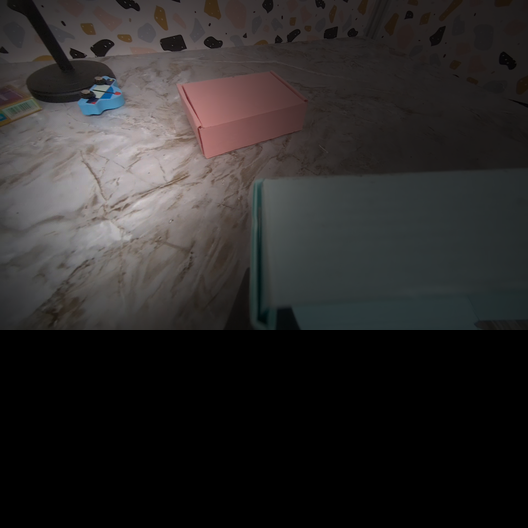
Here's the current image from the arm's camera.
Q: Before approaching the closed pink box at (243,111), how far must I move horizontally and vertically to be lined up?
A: Centering the claw on the closed pink box at (243,111) means moving it 0.7 inches to the left and 1.9 inches up.
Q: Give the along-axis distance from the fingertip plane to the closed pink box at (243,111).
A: The fingertips would come level with the closed pink box at (243,111) after a forward move of 6.8 inches.
